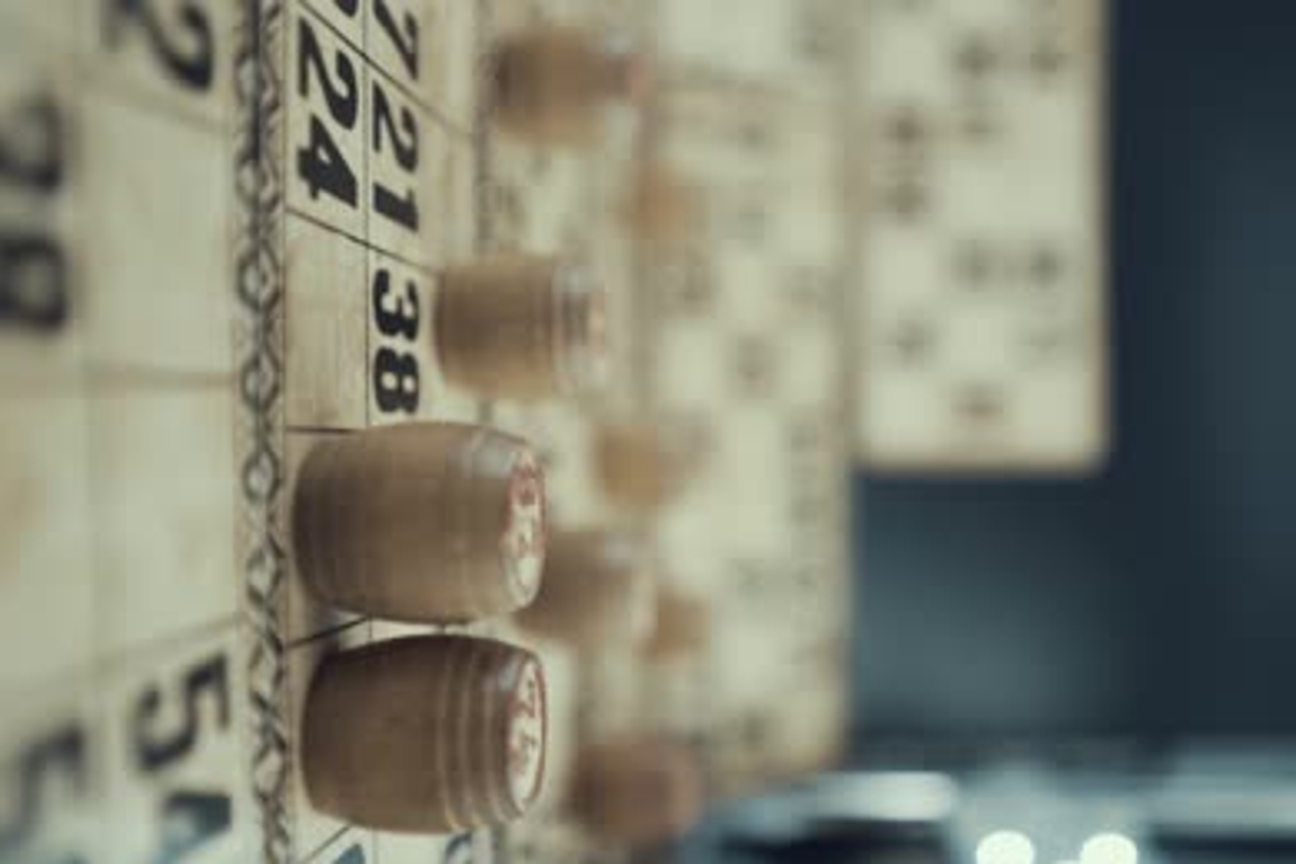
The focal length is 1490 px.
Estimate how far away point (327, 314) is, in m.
0.161
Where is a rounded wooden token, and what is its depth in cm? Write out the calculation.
Position in the image: (420, 523)
Edge pixels: (294, 520), (543, 526)
Apparent size = √((543 - 294)² + (526 - 520)²) = 249 px
Physical size ≈ 2.6 cm
Depth = focal length · physical size / apparent size = 1490 · 2.6 / 249 = 15.6 cm
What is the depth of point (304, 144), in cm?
15.7
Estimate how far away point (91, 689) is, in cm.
12.7
